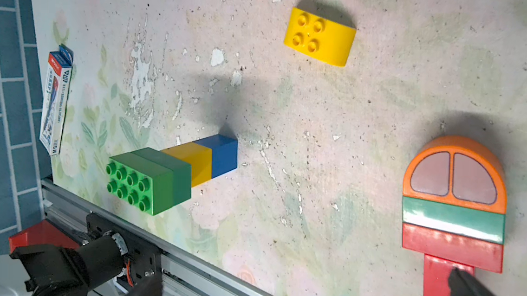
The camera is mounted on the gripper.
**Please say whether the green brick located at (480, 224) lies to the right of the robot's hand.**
yes

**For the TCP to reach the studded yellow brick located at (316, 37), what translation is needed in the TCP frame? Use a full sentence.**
My fingers reach the studded yellow brick located at (316, 37) once I move 0.014 m to the right, 0.020 m up and 0.196 m forward.

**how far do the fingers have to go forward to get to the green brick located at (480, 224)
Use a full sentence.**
Along the tool axis, the green brick located at (480, 224) sits beyond the tool tip by 0.086 m.

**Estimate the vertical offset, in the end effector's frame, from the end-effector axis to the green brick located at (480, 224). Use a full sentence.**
The up/down move of the end effector in its own frame that lines it up with the green brick located at (480, 224) is 0.063 m down.

